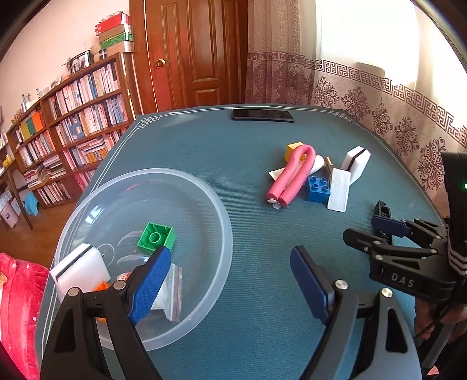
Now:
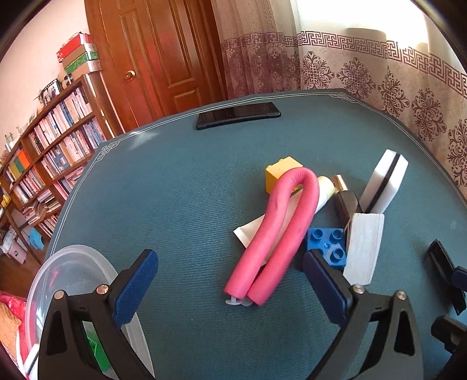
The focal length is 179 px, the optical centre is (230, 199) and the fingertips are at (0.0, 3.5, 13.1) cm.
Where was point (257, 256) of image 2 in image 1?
[283, 181]
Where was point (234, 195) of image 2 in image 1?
[265, 158]
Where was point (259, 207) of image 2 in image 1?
[280, 165]
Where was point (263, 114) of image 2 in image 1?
[282, 118]
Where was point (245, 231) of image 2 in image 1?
[274, 173]
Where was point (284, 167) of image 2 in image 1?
[297, 145]
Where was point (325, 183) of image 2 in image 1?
[319, 158]
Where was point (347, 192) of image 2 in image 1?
[331, 165]
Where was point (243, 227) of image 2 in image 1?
[273, 171]
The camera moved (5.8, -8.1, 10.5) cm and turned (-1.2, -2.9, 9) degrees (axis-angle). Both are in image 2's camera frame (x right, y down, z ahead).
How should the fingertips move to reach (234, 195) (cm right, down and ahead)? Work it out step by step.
Same point in image 1: (265, 158)
Lens distortion: small
With the camera's turn undone = (265, 158) rotated by (1.2, 2.9, -9) degrees = (267, 148)
Parallax in y = 148 - 195 = -47 px
Pixels from centre = 148 - 199 = -51 px
Depth = (focal length * move down - pixels from centre * move ahead) / parallax = (179 * (-8.1) - (-51) * 10.5) / (-47) = (-1449.9 - (-535.5)) / (-47) = -914.4 / (-47) = 19.5 cm
Right of the camera = (x - centre x) * depth / focal length = (234 - 230) * 19.5 / 179 = 0.4 cm
Down from the camera = (y - centre y) * depth / focal length = (195 - 199) * 19.5 / 179 = -0.4 cm
Offset = (right, down, depth) - fingertips = (0.4, -0.4, 19.5) - (0.0, 3.5, 13.1) = (0.4, -3.9, 6.4) cm
Between the fingers? no
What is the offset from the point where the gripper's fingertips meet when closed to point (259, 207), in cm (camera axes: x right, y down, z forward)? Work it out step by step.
Same point in image 1: (280, 165)
Lens distortion: small
With the camera's turn undone = (280, 165) rotated by (1.2, 2.9, -9) degrees = (284, 152)
Parallax in y = 152 - 207 = -55 px
Pixels from centre = 152 - 199 = -47 px
Depth = (focal length * move down - pixels from centre * move ahead) / parallax = (179 * (-8.1) - (-47) * 10.5) / (-55) = (-1449.9 - (-493.5)) / (-55) = -956.4 / (-55) = 17.4 cm
Right of the camera = (x - centre x) * depth / focal length = (259 - 230) * 17.4 / 179 = 2.8 cm
Down from the camera = (y - centre y) * depth / focal length = (207 - 199) * 17.4 / 179 = 0.8 cm
Offset = (right, down, depth) - fingertips = (2.8, 0.8, 17.4) - (0.0, 3.5, 13.1) = (2.8, -2.7, 4.3) cm
Between the fingers? no
